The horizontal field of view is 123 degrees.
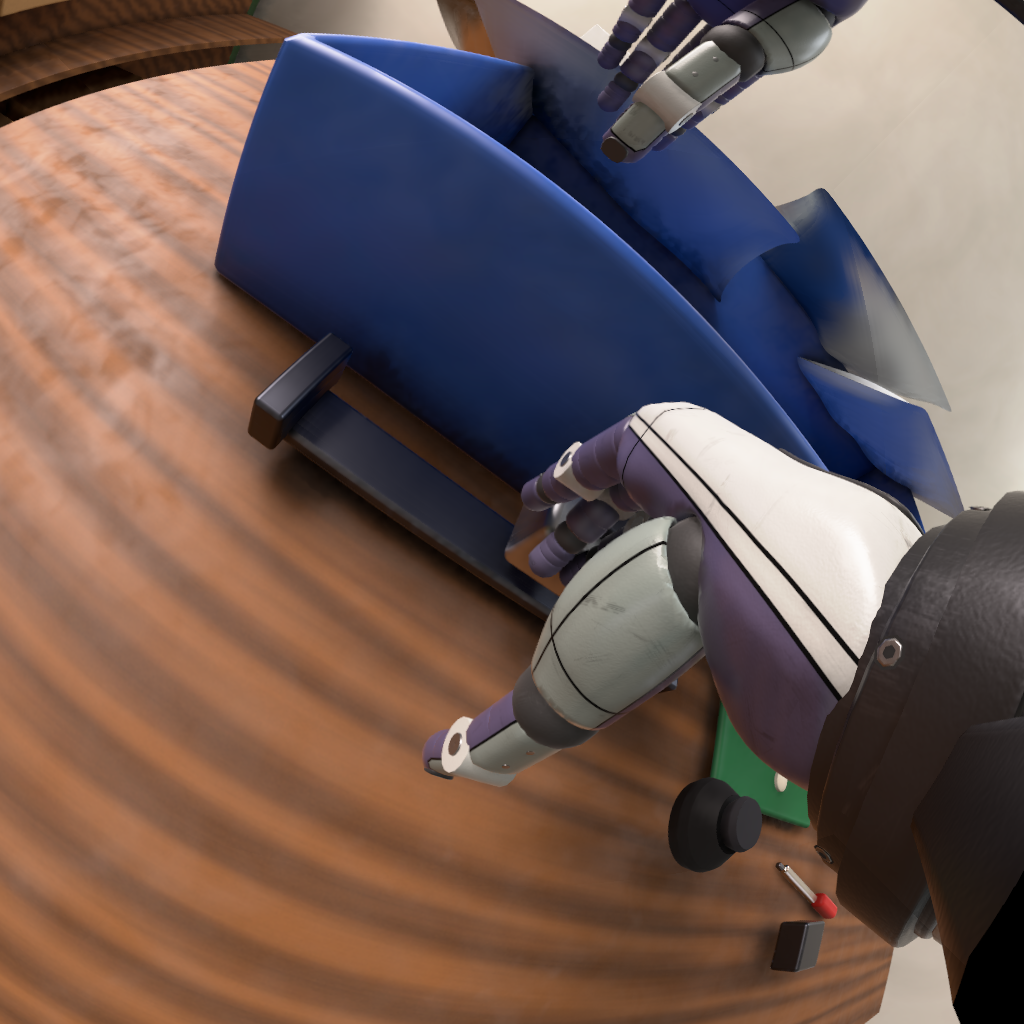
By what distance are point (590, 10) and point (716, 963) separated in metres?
1.631

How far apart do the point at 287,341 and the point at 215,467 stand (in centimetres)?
10.2

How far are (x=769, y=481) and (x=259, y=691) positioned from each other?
211 mm

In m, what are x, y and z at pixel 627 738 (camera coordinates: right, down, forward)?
(0.078, 0.152, 0.290)

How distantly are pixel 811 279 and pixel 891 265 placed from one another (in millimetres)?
726

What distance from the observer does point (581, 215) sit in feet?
0.591

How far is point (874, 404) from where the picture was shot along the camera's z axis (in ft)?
1.876

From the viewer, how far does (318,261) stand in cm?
23.0

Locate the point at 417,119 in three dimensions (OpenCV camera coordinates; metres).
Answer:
(-0.042, -0.175, 0.160)

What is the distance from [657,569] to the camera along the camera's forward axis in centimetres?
7.9

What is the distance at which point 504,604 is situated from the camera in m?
0.281

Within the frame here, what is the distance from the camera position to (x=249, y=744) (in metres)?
0.170

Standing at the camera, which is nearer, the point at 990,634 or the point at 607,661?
the point at 990,634

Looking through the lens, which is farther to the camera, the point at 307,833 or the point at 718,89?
the point at 307,833

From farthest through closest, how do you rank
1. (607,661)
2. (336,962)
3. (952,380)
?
(952,380) > (336,962) > (607,661)

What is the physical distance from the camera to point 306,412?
0.229m

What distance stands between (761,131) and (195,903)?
148.0cm

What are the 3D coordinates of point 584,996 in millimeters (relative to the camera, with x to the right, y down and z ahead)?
(45, 299, 182)

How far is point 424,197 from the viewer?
0.189 m

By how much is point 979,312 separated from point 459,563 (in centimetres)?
161.9

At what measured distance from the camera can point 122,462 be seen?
0.181 metres

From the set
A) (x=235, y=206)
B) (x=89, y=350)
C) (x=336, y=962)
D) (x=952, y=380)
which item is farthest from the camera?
(x=952, y=380)
